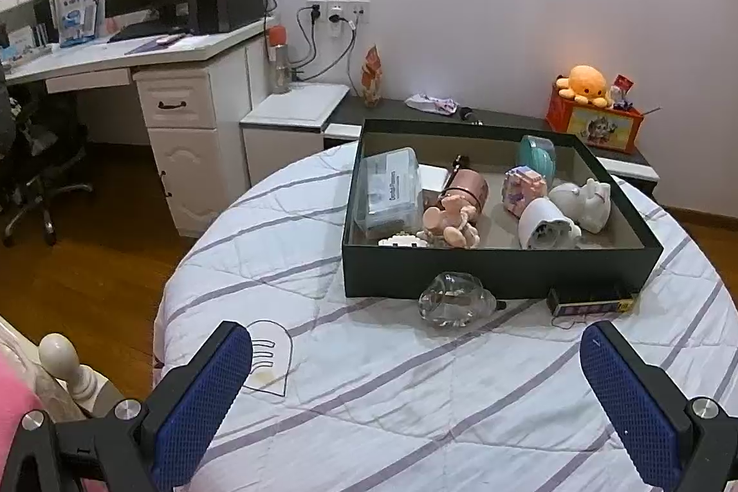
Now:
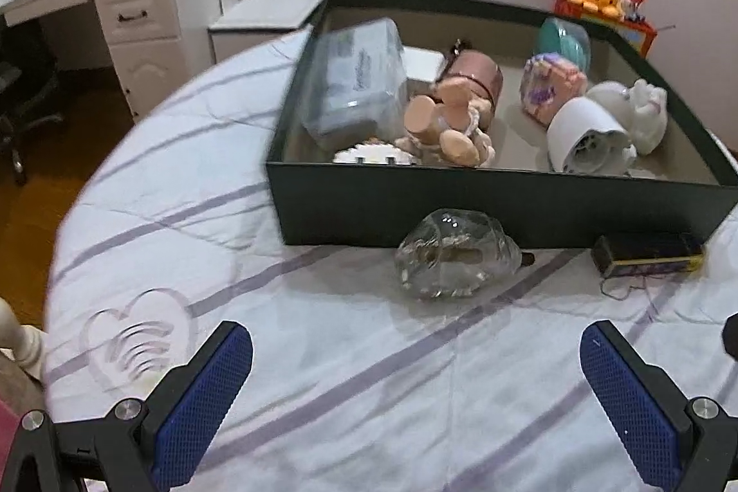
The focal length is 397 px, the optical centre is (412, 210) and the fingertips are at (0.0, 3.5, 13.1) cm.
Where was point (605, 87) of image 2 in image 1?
[561, 187]
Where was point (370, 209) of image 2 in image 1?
[402, 273]
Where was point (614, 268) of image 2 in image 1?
[560, 309]
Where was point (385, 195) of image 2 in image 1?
[410, 265]
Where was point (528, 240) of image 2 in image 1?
[502, 292]
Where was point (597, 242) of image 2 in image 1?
[549, 292]
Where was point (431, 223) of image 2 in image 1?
[439, 280]
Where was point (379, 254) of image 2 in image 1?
[407, 302]
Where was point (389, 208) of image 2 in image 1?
[413, 273]
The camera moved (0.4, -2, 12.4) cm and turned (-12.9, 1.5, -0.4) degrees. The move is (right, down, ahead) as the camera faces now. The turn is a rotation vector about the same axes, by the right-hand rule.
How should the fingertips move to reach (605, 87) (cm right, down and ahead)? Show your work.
Match in image 1: (561, 187)
Lens distortion: too large to triangulate
Estimated depth ≈ 25.8 cm
Right of the camera ≈ 14.2 cm
Down from the camera ≈ -9.1 cm
From the fingertips = (right, down, depth) − fingertips = (14.2, -9.1, 25.8) − (0.0, 3.5, 13.1) = (14.2, -12.6, 12.7) cm
Is that point where the fingertips would close? no
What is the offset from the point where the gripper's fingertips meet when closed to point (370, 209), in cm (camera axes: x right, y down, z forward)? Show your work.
Match in image 1: (402, 273)
Lens distortion: small
Without the rotation = (402, 273) rotated by (12.9, -1.5, 0.4) degrees = (392, 183)
Shift in y = 183 − 209 = -26 px
Pixels from centre = 183 − 210 = -27 px
Depth = (focal length × move down − pixels from centre × move ahead) / shift = (397 × (-2) − (-27) × 12.4) / (-26) = (-794 − (-334.8)) / (-26) = -459.2 / (-26) = 17.7 cm
Right of the camera = (x − centre x) × depth / focal length = (370 − 412) × 17.7 / 397 = -1.9 cm
Down from the camera = (y − centre y) × depth / focal length = (209 − 210) × 17.7 / 397 = 0.0 cm
From the fingertips = (right, down, depth) − fingertips = (-1.9, 0.0, 17.7) − (0.0, 3.5, 13.1) = (-1.9, -3.5, 4.6) cm
Is that point where the fingertips would close? no
